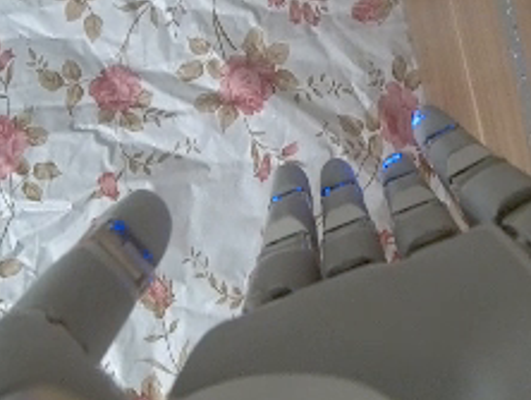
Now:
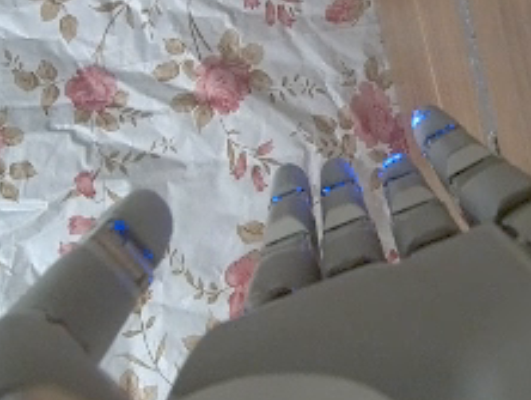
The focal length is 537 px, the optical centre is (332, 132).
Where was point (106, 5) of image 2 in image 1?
[130, 5]
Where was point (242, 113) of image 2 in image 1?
[267, 114]
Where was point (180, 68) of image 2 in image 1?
[204, 67]
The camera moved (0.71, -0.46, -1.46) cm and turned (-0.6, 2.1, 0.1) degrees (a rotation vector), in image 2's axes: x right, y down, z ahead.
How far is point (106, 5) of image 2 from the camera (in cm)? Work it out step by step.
Same point in image 1: (130, 5)
Lens distortion: small, but non-square pixels can throw off triangulation
Depth by eye: about 52.2 cm
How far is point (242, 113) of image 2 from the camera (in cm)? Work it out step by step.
Same point in image 1: (267, 114)
Lens distortion: small
With the camera's turn undone = (267, 114) rotated by (0.6, -2.1, -0.1) degrees = (247, 108)
Parallax in x = 247 - 242 = 5 px, too small to triangulate
Depth by eye: about 52.3 cm
